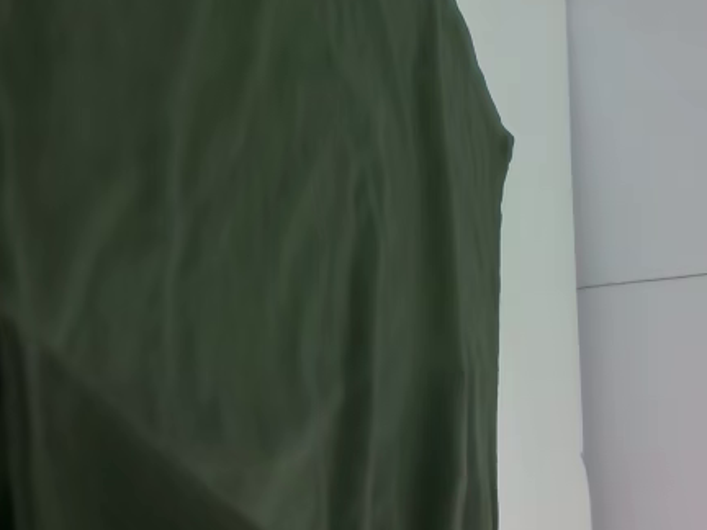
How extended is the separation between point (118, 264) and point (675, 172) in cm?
87.0

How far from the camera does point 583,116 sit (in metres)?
1.093

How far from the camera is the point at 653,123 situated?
1.058 meters

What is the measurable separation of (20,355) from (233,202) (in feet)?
0.437

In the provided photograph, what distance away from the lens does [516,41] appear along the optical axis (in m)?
0.836

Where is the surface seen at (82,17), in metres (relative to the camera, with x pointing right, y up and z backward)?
(-0.067, 0.062, -0.243)

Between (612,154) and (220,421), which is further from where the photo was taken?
(612,154)

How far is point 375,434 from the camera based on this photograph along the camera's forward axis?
393 millimetres

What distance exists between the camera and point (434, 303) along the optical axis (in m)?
0.495

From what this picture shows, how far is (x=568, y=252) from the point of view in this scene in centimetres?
96.9

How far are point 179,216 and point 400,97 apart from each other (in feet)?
0.794

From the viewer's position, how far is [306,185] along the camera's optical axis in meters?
0.374

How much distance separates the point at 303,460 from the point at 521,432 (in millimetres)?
360

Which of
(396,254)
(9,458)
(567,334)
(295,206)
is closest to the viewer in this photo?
(9,458)

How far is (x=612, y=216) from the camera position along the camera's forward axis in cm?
103.0

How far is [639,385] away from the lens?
94.5cm

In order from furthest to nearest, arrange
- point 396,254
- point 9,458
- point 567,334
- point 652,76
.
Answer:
point 652,76, point 567,334, point 396,254, point 9,458

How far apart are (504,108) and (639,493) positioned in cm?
37.5

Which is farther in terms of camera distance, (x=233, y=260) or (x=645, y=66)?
(x=645, y=66)

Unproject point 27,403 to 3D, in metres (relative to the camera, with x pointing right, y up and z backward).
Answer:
(-0.062, -0.026, -0.190)

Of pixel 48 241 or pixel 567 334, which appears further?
pixel 567 334

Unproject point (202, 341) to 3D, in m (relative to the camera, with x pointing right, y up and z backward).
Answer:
(-0.043, -0.022, -0.285)

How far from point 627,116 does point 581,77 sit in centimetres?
7.6
